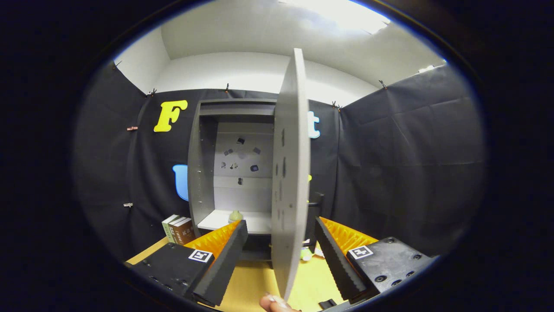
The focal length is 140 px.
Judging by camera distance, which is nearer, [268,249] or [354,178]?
[268,249]

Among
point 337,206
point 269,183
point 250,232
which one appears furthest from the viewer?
point 337,206

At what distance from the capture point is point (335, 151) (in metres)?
1.19

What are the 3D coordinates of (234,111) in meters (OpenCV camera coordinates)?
(-0.194, -0.240, 0.539)

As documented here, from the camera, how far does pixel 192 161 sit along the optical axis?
49.7 cm

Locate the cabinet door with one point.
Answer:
(291,173)

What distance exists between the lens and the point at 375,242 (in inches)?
2.68

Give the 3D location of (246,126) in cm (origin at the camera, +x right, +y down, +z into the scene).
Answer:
(-20.1, -24.2, 80.7)

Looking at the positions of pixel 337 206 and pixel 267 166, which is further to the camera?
pixel 337 206

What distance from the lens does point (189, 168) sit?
47.0 cm

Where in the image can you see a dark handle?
(316, 203)

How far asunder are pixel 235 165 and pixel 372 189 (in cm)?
93.4

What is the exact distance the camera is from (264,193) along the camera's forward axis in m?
0.80

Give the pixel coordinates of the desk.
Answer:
(255, 281)

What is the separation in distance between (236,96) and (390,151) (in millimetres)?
1168

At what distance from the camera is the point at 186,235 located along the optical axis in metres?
0.53

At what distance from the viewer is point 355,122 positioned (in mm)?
1039

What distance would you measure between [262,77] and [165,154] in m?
1.11

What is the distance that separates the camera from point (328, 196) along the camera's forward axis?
3.814 ft

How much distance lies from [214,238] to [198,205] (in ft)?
1.80
